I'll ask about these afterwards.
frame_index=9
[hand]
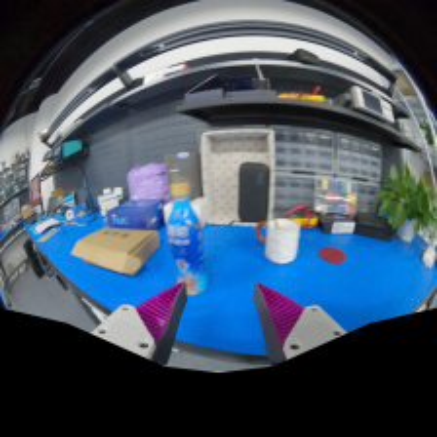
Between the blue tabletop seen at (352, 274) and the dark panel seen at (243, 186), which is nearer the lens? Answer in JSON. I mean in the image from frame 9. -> {"answer": "blue tabletop"}
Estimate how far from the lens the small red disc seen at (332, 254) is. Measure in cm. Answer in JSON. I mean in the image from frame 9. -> {"answer_cm": 35.5}
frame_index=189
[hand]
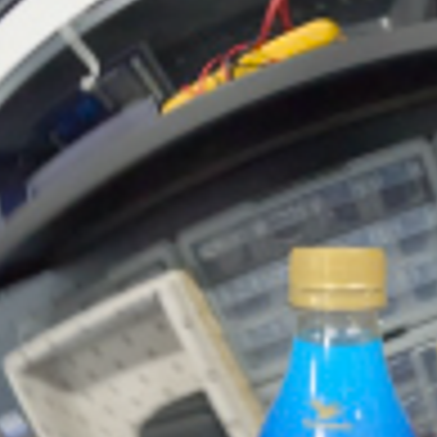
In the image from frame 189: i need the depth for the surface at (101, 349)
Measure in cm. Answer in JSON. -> {"answer_cm": 43.3}
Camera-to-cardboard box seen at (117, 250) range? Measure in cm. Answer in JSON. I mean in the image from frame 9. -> {"answer_cm": 32.1}
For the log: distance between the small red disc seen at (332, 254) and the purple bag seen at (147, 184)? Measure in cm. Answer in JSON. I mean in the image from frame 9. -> {"answer_cm": 75.1}
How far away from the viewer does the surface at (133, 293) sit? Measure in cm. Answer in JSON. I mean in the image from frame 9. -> {"answer_cm": 27.6}
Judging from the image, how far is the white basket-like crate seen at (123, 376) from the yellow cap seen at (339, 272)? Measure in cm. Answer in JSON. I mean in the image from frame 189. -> {"answer_cm": 39.8}
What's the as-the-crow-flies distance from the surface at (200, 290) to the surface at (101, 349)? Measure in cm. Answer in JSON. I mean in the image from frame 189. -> {"answer_cm": 14.3}
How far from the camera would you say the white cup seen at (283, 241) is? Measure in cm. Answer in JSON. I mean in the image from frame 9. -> {"answer_cm": 33.7}
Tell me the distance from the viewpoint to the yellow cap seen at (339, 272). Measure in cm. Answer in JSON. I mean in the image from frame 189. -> {"answer_cm": 9.6}
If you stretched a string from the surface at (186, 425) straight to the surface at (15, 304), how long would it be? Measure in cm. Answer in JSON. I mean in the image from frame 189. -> {"answer_cm": 51.7}
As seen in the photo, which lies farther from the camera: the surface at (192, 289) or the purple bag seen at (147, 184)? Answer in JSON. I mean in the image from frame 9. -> {"answer": "purple bag seen at (147, 184)"}
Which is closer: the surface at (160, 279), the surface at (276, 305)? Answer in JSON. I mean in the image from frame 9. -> {"answer": "surface at (276, 305)"}
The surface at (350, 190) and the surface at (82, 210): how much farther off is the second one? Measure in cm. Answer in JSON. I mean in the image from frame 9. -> {"answer_cm": 40.2}
